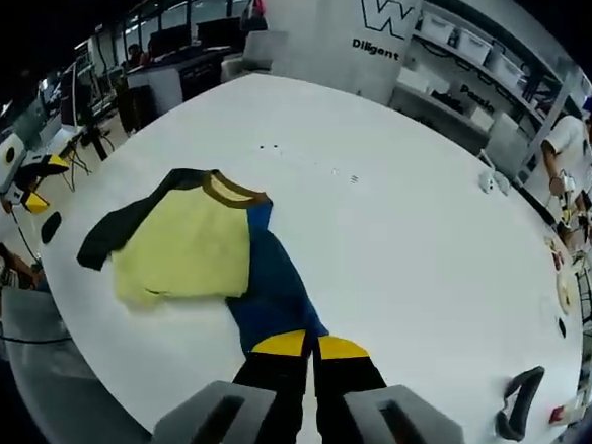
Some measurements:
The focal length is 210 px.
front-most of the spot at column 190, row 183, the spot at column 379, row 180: The spot at column 190, row 183
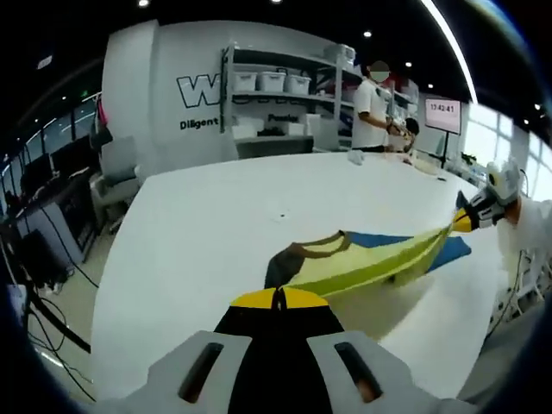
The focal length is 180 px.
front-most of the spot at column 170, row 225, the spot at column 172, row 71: The spot at column 170, row 225
